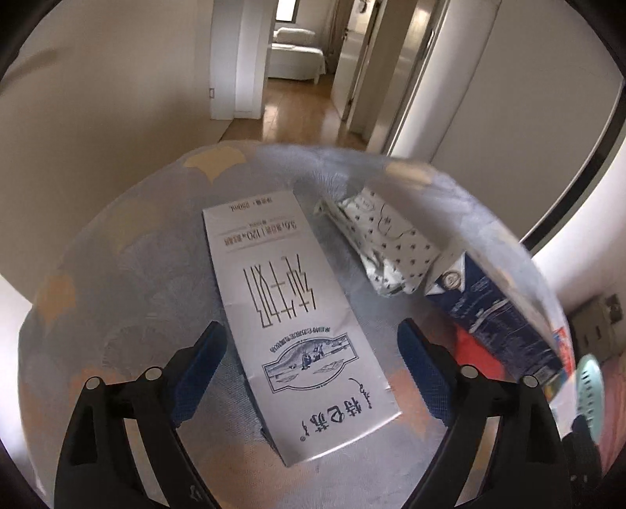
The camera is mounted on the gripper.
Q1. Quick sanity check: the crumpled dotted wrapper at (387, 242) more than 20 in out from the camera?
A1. no

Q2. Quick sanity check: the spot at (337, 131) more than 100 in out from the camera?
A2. no

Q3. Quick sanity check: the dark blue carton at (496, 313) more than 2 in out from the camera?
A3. yes

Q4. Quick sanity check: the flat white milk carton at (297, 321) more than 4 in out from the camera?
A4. yes

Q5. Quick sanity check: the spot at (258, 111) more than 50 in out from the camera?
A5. yes

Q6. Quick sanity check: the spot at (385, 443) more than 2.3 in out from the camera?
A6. yes

